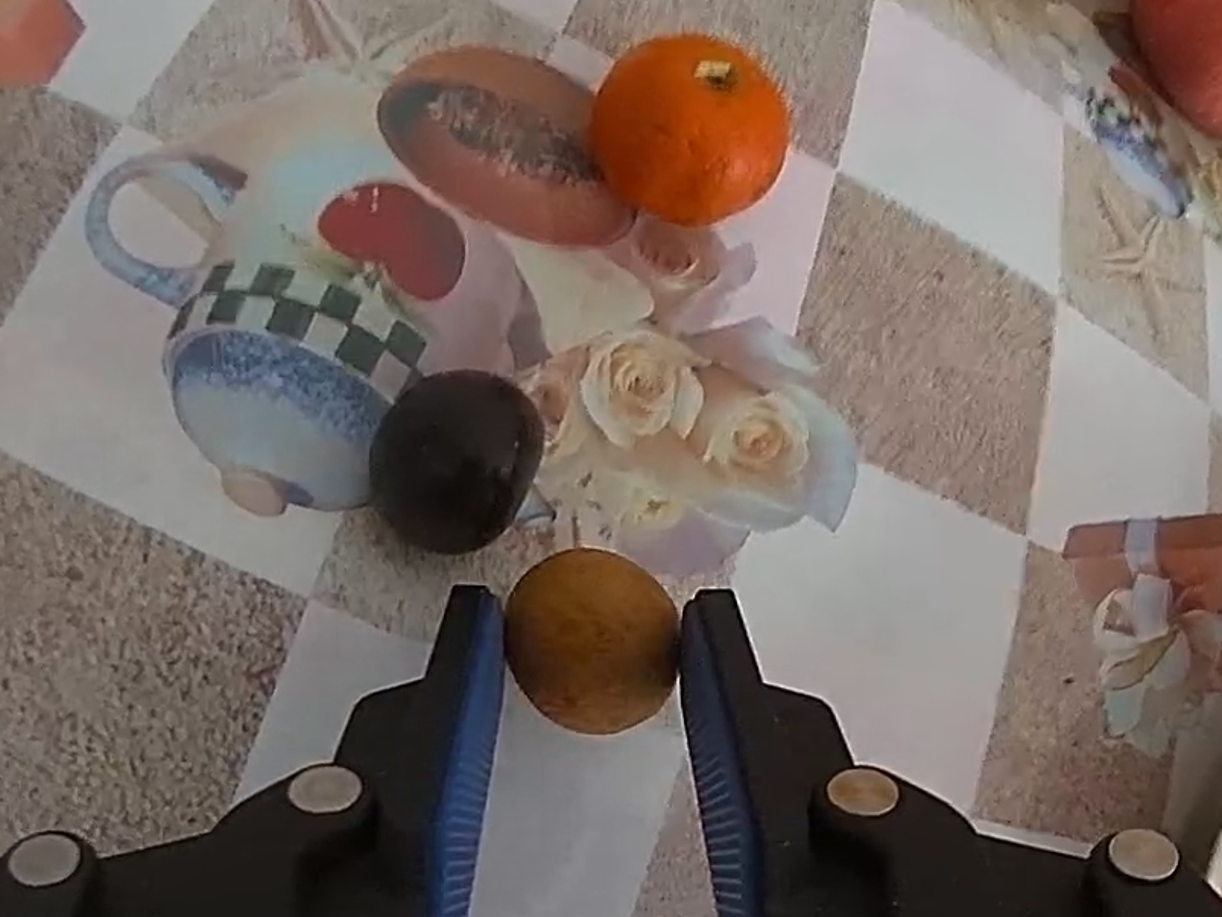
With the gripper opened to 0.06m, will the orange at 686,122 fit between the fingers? yes
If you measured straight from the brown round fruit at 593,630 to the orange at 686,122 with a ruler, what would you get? Just about 0.084m.
